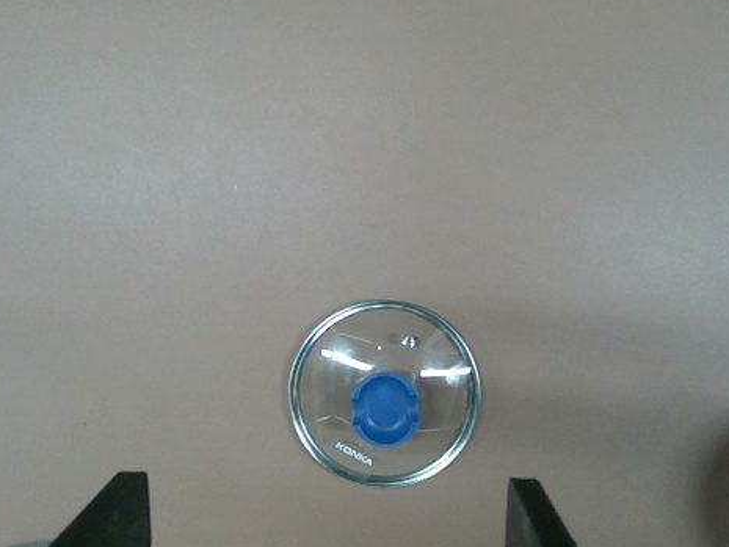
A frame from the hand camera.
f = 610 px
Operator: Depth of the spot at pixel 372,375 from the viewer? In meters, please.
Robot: Around 0.554 meters
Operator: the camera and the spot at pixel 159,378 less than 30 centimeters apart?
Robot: No
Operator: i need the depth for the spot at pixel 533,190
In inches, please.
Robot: Around 21.5 inches
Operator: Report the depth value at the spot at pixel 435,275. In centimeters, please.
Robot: Around 55.0 centimeters
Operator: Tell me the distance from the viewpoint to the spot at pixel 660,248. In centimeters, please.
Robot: Around 55.0 centimeters
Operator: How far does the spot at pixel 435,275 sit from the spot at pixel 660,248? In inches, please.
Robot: Around 8.2 inches
